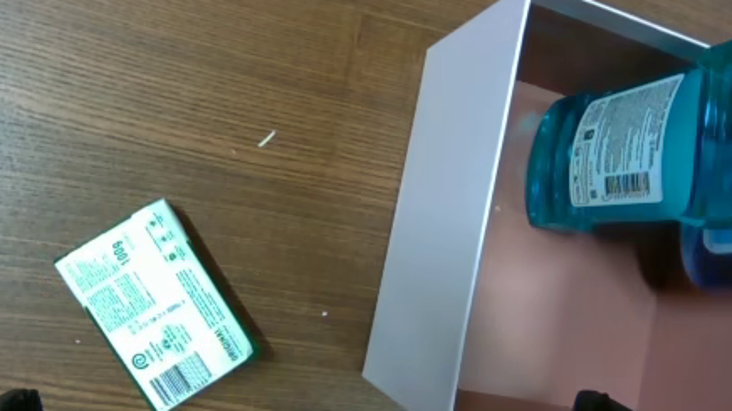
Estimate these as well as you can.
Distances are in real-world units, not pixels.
What is the direct line distance between the point at <308, 359> and the point at <575, 250>?
Answer: 178 mm
How far is the point at <502, 279> from where the picture was taken?
Answer: 329 mm
Between the point at <575, 250> and the point at <422, 324>, which is nearer the lens?
Answer: The point at <422, 324>
Could you estimate how far the point at <400, 0> is from the camera?
Answer: 316 mm
Which one is more distant from the lens: the point at <308, 359> or the point at <20, 332>?
Answer: The point at <308, 359>
Say the depth of the point at <346, 400>.
Answer: 294 mm
